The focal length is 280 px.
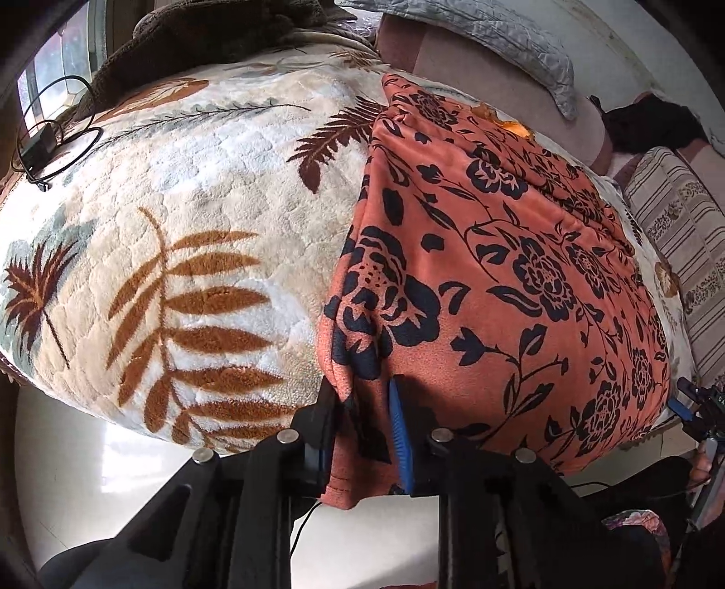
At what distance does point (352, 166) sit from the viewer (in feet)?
0.58

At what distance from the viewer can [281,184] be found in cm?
15.2

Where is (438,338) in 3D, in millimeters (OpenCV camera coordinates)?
(36, 13, 127)

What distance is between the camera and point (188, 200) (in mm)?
131

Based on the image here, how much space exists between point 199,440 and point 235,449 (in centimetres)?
2.1

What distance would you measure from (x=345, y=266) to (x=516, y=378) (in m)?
0.11

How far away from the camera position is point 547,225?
220 mm

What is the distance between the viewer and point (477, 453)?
0.07m

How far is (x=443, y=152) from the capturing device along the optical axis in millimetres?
196

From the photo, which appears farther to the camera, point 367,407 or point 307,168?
point 307,168

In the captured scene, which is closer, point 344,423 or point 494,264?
point 344,423

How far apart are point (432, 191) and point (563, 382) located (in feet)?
0.53

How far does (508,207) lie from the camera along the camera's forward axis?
209 millimetres

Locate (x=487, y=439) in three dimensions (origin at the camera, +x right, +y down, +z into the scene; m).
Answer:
(0.069, 0.070, 0.129)

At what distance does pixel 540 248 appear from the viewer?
0.19 m

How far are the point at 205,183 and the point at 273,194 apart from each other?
0.05 metres

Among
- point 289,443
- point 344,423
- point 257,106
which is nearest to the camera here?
point 289,443

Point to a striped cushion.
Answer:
(680, 226)
